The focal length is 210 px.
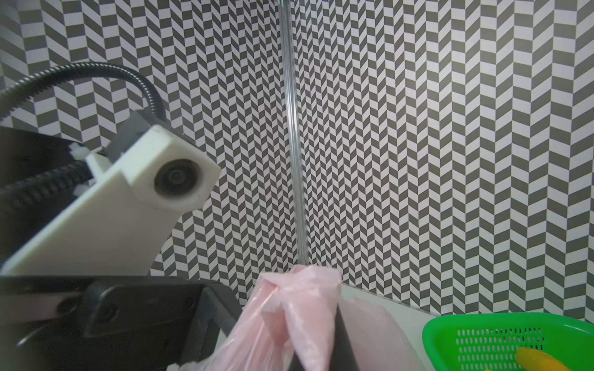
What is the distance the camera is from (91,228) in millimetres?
85

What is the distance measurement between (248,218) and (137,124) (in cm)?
59.9

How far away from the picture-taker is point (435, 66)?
45.9 centimetres

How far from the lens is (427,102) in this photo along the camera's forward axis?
1.574 ft

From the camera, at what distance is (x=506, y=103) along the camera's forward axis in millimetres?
390

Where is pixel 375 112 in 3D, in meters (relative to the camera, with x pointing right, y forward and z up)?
(0.166, 0.567, 0.206)

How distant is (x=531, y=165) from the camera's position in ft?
1.240

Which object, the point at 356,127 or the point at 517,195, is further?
the point at 356,127

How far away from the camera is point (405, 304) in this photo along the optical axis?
567mm

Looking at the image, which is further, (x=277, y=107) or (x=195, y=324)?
(x=277, y=107)

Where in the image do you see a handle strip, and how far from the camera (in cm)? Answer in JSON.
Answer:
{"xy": [308, 328], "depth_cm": 6.4}

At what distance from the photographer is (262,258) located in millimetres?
696

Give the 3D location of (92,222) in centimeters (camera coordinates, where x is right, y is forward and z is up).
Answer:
(-9.1, 8.4, -1.1)

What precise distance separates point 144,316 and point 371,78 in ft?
2.054

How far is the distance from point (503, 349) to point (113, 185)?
49.5 cm

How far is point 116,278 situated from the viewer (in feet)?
0.310

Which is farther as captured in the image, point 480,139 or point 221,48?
point 221,48

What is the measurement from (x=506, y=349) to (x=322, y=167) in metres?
0.574
